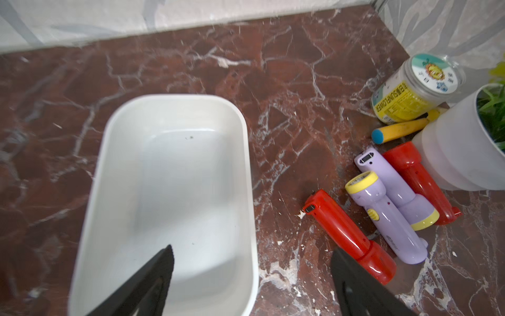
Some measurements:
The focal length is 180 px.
Operator: Should the robot move its gripper left or right to line up with the lavender flashlight at column 365, row 188?
Robot: Right
Operator: Which way should someone move the white tub at column 172, row 192 so it appears centred left-to-right in the photo, with the camera unchanged?
Robot: Right
Operator: Is the plain red cylindrical flashlight at column 321, row 206 left of the claw? Reply YES or NO.
Robot: NO
